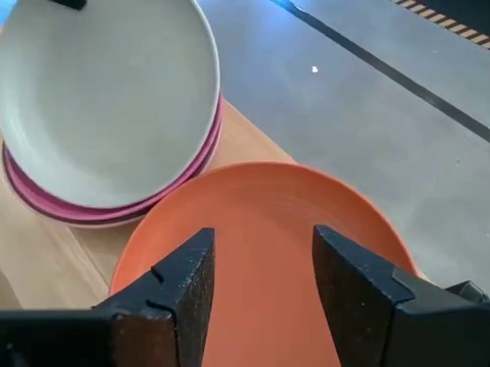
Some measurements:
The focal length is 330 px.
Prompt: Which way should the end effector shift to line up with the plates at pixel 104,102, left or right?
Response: Left

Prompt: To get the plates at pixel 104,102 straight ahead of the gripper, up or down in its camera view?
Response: Up

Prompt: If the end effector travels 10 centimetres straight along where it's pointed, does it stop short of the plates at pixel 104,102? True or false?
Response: True

